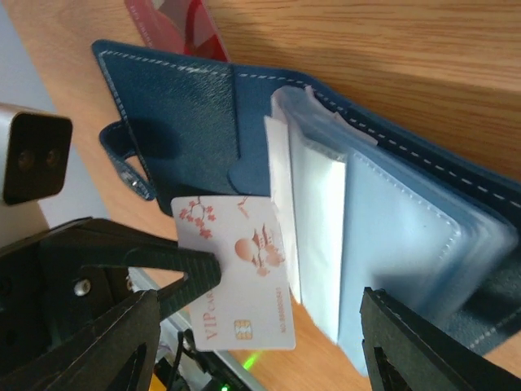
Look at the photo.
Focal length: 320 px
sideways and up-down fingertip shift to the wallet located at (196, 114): left: 0.024 metres; up: 0.046 metres
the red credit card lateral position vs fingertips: left: 0.034 metres
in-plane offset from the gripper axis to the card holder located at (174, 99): left: 0.032 metres; up: 0.051 metres
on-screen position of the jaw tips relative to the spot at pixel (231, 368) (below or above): above
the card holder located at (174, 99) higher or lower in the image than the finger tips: higher
